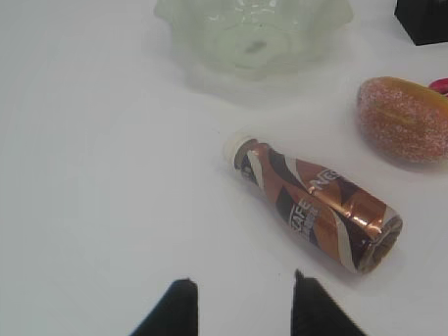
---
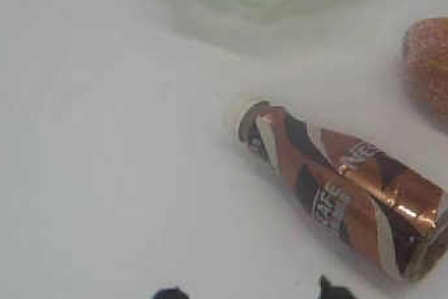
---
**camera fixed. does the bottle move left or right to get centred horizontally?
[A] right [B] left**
B

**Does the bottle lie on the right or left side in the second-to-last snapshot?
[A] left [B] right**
B

